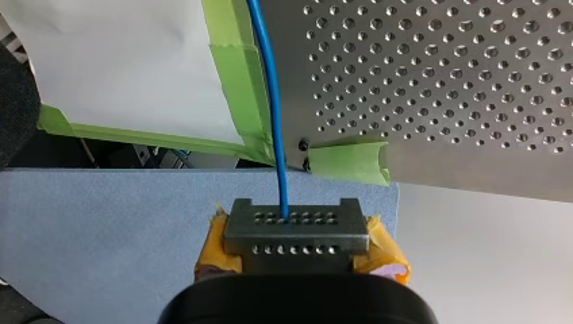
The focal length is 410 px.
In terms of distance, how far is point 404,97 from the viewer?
33.9 centimetres

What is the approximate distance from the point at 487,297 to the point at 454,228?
203mm

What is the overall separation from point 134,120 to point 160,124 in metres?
0.034

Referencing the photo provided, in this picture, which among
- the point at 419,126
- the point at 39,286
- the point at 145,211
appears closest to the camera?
the point at 419,126

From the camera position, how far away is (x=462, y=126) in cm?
34.5

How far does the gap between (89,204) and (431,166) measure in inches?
16.40

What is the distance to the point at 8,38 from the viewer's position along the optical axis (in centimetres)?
46.6

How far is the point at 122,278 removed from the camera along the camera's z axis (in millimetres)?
636

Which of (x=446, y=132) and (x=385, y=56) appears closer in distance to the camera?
(x=385, y=56)

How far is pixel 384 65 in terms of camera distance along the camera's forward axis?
320 mm

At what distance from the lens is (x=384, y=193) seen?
18.08 inches

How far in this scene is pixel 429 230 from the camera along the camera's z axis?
67.8cm

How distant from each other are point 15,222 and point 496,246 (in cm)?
72.4

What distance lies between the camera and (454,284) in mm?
766

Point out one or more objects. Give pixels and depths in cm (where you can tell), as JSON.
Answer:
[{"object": "white sheet", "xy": [122, 61], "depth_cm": 40.7}, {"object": "perforated table", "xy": [438, 81], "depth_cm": 32.1}, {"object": "blue cable", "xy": [273, 87]}]

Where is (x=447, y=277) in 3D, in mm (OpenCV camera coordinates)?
(297, 194, 760)

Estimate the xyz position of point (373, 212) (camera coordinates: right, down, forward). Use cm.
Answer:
(10.3, 4.7, 49.1)

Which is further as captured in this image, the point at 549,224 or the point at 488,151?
the point at 549,224
